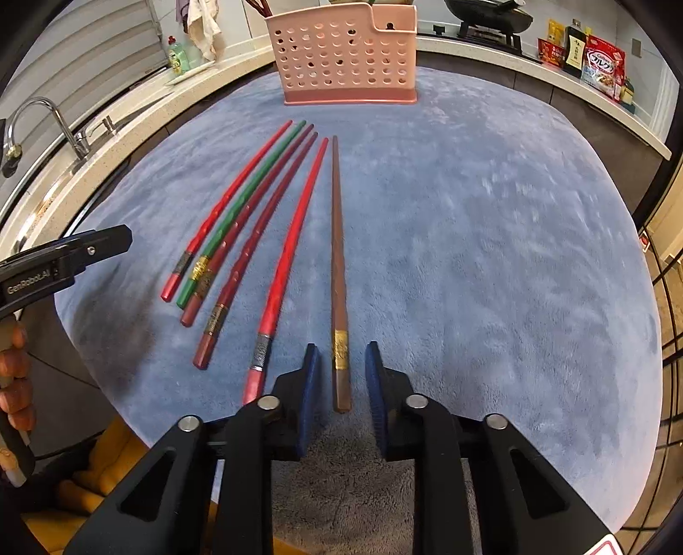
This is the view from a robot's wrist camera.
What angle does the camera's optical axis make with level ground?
57°
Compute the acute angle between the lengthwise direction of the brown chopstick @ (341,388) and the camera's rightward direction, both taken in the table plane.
88°
